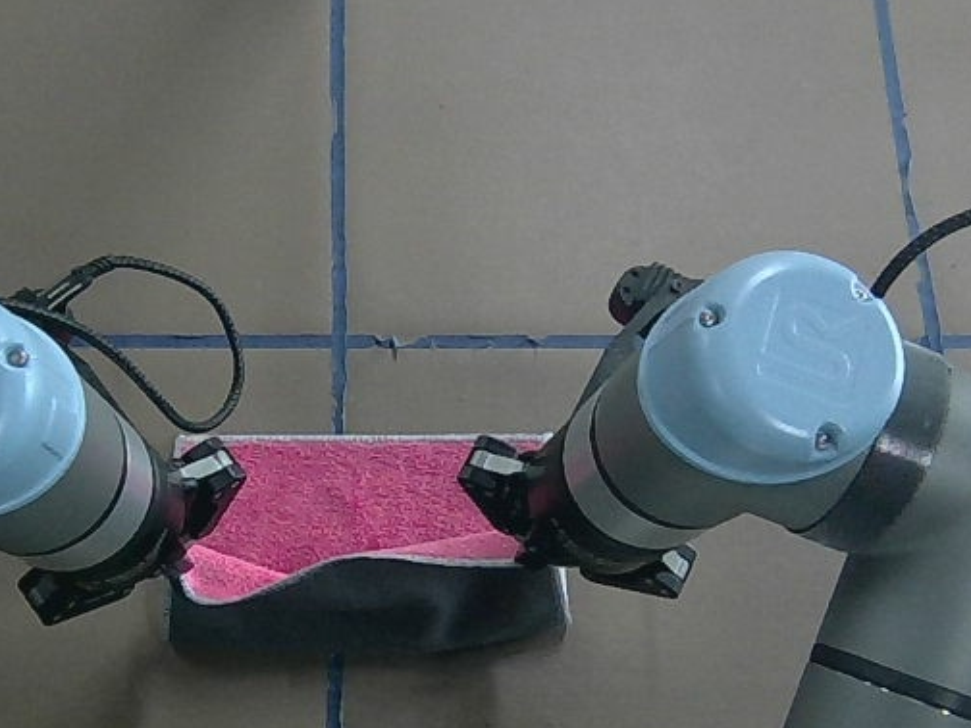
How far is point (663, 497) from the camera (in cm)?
51.0
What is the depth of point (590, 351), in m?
0.898
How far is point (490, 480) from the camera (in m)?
0.672
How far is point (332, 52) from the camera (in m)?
0.980
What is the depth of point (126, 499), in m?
0.552
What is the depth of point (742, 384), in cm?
43.1
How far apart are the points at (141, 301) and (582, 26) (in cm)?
38.7
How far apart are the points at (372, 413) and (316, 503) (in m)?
0.075
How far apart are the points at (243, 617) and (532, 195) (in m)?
0.364
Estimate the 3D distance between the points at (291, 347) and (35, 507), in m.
0.428
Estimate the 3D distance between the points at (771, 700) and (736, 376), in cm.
43.7
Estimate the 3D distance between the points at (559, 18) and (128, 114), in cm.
32.3
